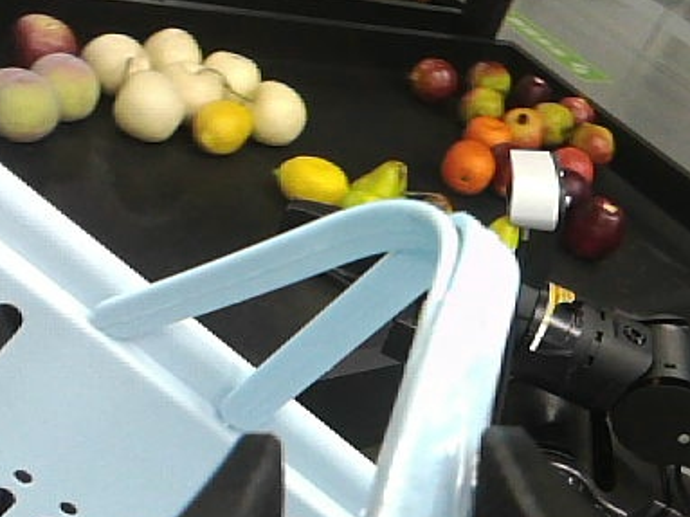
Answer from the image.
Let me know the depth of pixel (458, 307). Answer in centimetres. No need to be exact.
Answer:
14 centimetres
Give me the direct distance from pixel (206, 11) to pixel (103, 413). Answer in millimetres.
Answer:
1122 millimetres
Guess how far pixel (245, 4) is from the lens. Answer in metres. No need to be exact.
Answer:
1.46 metres
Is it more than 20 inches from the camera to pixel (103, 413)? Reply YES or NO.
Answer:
NO
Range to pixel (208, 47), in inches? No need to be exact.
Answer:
53 inches
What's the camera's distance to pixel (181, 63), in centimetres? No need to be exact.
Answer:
114 centimetres
